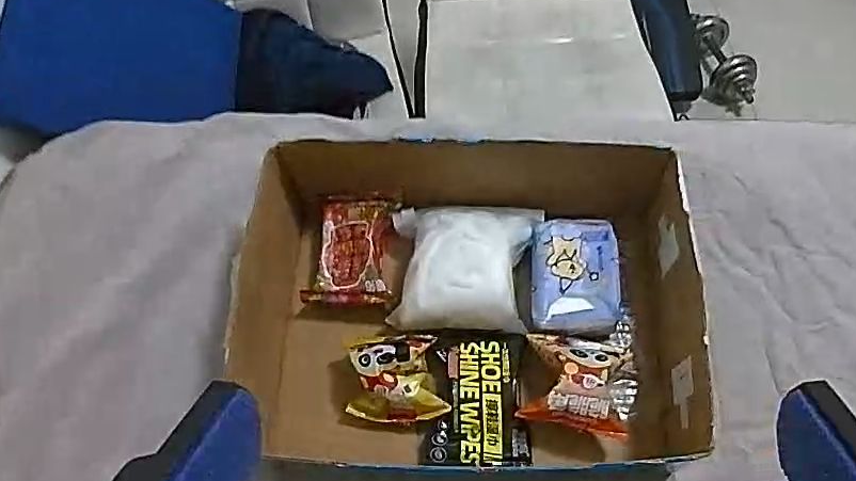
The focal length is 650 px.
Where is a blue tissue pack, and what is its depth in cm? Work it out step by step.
Pixel: (573, 265)
Edges: (530, 276), (619, 276)
Span in the image = 619 − 530 = 89 px
Actual span ≈ 7.3 cm
Distance from the camera = focal length × actual span / span in the image = 650 × 7.3 / 89 = 53.3 cm
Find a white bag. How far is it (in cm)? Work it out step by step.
Pixel: (466, 245)
Edges: (462, 328), (469, 207)
Span in the image = √((469 − 462)² + (328 − 207)²) = 121 px
Actual span ≈ 10.0 cm
Distance from the camera = focal length × actual span / span in the image = 650 × 10.0 / 121 = 53.7 cm
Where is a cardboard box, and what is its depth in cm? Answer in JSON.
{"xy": [288, 361], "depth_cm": 50.7}
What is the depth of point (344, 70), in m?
1.021
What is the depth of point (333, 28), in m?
1.104
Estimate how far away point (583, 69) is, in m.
1.121
